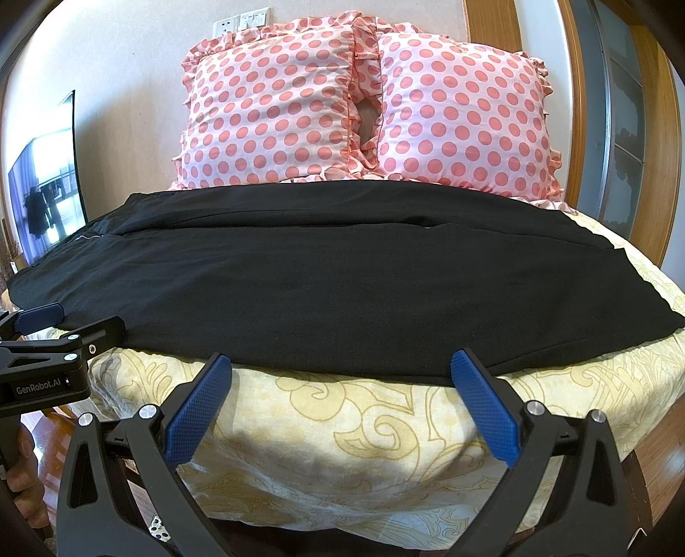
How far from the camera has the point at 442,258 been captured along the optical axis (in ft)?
0.63

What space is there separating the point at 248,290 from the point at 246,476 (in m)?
0.11

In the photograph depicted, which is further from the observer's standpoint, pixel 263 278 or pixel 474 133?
pixel 474 133

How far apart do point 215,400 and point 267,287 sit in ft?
0.29

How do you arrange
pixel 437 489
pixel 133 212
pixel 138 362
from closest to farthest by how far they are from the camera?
pixel 437 489 < pixel 138 362 < pixel 133 212

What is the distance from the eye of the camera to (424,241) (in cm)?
21.8

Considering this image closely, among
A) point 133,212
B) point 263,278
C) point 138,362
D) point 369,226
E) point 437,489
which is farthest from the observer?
point 133,212

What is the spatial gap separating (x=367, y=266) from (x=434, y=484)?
0.471 feet

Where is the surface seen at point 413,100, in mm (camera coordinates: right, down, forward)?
(135, -335, 404)

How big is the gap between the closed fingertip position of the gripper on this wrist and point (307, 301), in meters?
0.04

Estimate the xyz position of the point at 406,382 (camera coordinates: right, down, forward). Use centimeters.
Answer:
(2.9, 4.7, 11.0)

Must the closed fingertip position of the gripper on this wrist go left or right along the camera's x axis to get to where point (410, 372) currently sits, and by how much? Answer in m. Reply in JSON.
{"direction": "right", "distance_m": 0.030}

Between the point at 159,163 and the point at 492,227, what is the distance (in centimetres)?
89.1

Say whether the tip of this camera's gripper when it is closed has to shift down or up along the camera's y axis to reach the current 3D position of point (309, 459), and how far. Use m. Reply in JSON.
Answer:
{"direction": "down", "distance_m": 0.033}

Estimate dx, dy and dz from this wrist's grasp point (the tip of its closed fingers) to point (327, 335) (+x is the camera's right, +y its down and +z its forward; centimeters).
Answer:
(-0.9, -0.8, 0.2)

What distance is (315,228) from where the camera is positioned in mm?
244

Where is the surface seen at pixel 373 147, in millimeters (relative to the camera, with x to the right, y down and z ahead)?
(67, -278, 512)

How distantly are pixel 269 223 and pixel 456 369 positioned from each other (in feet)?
0.75

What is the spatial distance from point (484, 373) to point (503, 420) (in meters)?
0.02

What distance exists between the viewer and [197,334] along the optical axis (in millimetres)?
129

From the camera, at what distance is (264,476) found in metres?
0.09

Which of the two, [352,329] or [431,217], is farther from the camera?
[431,217]

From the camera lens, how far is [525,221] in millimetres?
287

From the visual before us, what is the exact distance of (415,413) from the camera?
0.10m

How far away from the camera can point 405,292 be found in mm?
159

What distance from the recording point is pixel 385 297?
6.13 inches

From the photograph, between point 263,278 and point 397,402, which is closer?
point 397,402
